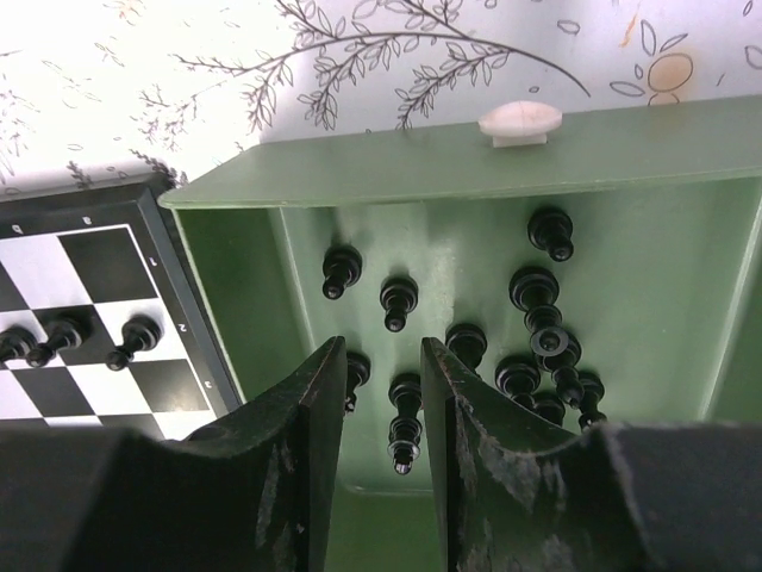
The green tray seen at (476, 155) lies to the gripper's right.
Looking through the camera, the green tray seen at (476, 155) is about 12 cm away.
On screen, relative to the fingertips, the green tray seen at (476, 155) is higher.
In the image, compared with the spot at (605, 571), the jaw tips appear higher.
